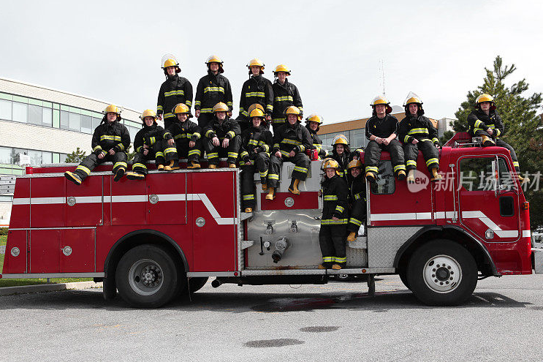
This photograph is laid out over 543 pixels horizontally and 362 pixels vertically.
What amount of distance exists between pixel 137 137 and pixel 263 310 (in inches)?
153

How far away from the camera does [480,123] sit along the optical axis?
28.5 feet

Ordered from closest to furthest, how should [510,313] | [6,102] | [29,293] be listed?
[510,313], [29,293], [6,102]

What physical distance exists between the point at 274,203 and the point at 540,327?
4.24m

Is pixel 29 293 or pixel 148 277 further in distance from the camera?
pixel 29 293

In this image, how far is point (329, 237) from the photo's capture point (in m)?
8.15

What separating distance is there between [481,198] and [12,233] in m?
8.02

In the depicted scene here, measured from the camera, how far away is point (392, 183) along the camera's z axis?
8.14 metres

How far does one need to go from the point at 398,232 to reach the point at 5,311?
667cm

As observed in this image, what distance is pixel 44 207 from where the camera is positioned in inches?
351

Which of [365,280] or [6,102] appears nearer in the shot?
[365,280]

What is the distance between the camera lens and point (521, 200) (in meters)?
7.78

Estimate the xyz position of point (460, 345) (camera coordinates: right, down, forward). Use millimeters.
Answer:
(2030, 1764, 5361)

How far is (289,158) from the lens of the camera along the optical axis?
8.62 meters

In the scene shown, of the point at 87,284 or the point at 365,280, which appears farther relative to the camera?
the point at 87,284

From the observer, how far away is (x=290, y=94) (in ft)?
33.0

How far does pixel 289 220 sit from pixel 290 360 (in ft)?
11.8

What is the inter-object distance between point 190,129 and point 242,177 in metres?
1.38

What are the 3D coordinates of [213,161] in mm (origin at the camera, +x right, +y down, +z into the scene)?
(-1001, -330, 8715)

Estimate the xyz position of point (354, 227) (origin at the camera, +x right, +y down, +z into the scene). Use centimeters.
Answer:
(135, 76, 810)

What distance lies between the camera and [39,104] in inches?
1538

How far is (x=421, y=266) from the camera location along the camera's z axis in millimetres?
7885

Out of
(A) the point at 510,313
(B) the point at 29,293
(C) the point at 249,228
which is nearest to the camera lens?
(A) the point at 510,313
